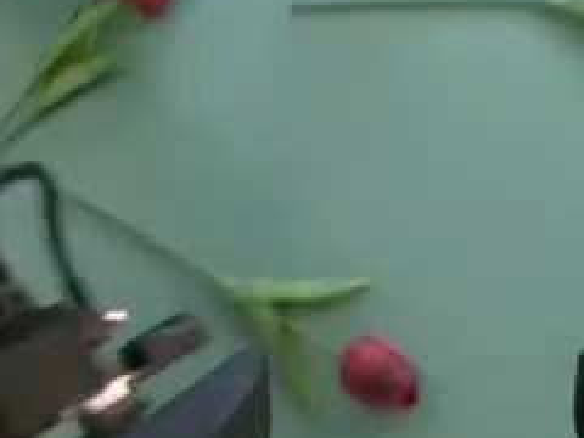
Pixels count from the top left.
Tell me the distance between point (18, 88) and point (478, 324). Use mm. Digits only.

422

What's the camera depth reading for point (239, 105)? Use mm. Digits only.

552

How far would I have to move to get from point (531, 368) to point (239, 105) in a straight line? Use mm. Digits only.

273

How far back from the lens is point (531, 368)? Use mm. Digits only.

389

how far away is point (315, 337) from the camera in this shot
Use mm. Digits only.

448

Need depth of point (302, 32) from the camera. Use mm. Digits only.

558

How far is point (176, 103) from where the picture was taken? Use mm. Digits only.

578

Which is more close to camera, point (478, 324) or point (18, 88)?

point (478, 324)

